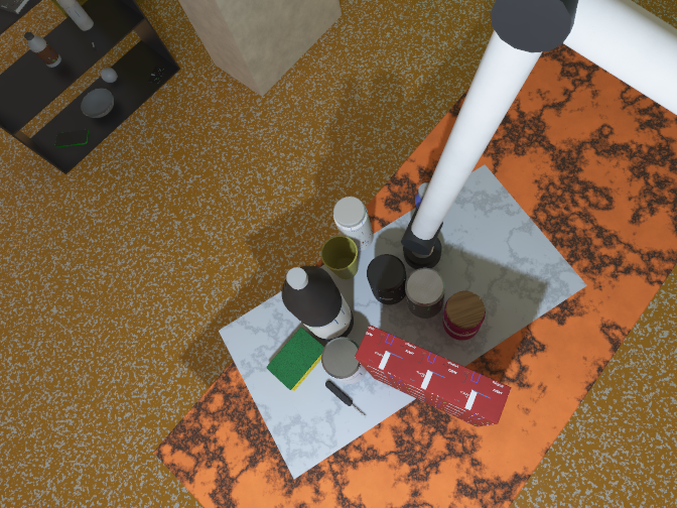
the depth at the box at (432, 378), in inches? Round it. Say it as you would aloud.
twenty-seven inches
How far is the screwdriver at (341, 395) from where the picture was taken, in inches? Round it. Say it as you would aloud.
thirty-eight inches
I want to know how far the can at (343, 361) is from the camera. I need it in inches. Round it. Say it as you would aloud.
thirty-five inches
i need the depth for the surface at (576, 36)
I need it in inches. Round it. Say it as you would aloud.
fourteen inches
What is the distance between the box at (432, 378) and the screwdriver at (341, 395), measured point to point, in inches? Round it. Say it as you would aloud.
thirteen inches
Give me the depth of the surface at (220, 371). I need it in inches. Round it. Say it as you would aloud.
seventy-three inches
